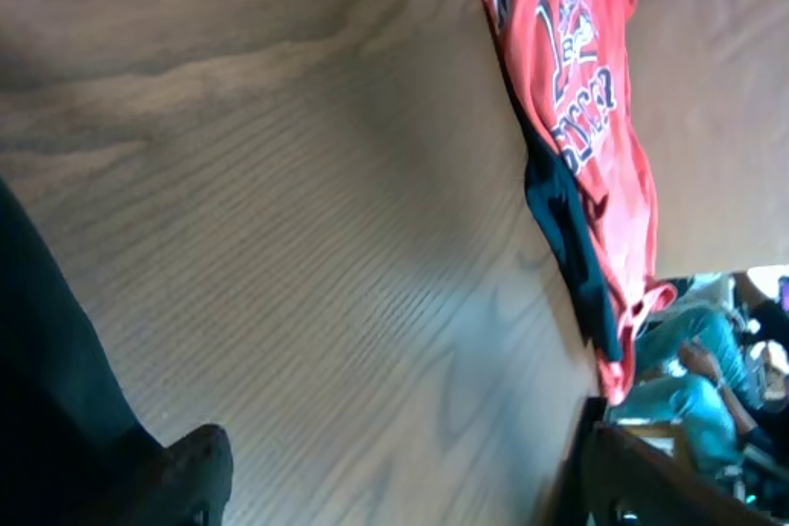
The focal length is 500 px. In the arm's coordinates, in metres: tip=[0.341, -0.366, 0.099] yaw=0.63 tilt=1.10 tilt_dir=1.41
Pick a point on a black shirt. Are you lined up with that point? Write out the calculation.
Black shirt: pixel (2, 357)
Going straight down, the gripper lands at: (139, 420)
Offset right in the picture ~ -0.039 m
Offset up in the picture ~ 0.017 m
Picture right, in the arm's axes = (cos(yaw), sin(yaw)) = (cos(0.63), sin(0.63)) = (0.808, 0.589)
Picture up, in the arm's axes = (-sin(yaw), cos(yaw)) = (-0.589, 0.808)
Move = offset right * picture right + offset up * picture up = -0.039 * (0.808, 0.589) + 0.017 * (-0.589, 0.808) = (-0.042, -0.009) m
Goal = tip + move = (0.341, -0.366) + (-0.042, -0.009) = (0.299, -0.375) m
Length of the move = sqrt((-0.042)**2 + (-0.009)**2) = 0.043 m
Lined up (within 0.02 m)? 0.043 >= 0.02, so no
